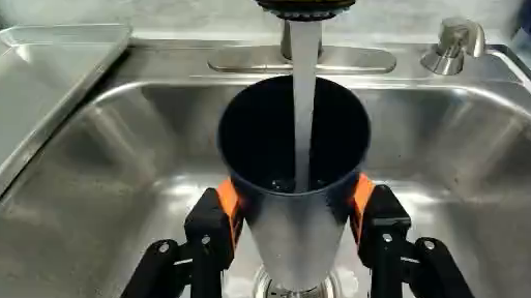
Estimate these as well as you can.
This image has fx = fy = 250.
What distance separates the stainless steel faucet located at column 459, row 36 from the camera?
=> 29.0 centimeters
